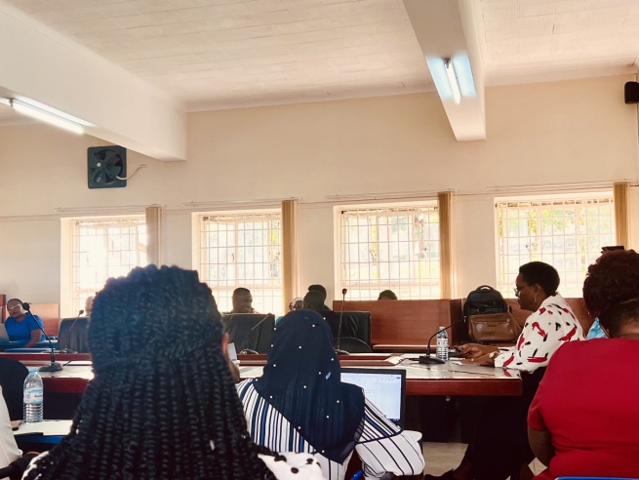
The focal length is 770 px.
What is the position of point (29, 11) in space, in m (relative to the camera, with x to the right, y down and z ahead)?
(-2.31, -1.82, 6.03)

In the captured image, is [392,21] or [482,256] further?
[482,256]

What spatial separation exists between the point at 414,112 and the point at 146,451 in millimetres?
8474

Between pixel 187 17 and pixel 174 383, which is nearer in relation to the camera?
pixel 174 383

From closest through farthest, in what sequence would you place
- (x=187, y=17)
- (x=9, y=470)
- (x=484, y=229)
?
(x=9, y=470), (x=187, y=17), (x=484, y=229)

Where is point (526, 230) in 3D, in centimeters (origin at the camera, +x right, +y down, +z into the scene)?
(240, -11, 917)

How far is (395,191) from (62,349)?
4640 mm

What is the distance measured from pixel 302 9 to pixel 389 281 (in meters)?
4.11

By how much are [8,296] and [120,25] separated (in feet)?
16.8

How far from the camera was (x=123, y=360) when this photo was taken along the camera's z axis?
1064 millimetres

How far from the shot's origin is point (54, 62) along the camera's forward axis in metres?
6.65

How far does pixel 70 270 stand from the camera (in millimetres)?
10252

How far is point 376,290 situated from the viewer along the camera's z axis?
31.3 feet

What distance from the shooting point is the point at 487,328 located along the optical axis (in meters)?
5.69

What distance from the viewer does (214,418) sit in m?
1.06

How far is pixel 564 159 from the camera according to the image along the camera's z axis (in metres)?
8.77

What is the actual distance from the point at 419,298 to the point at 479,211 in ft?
4.34

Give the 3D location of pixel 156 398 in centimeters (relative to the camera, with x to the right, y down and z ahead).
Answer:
(-22, 22, 104)

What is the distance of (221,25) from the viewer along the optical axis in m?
6.63

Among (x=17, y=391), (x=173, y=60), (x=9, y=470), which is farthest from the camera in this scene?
(x=173, y=60)

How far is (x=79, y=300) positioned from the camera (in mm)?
10296

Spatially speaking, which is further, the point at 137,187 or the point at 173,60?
the point at 137,187

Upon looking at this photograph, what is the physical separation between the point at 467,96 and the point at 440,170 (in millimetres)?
2162
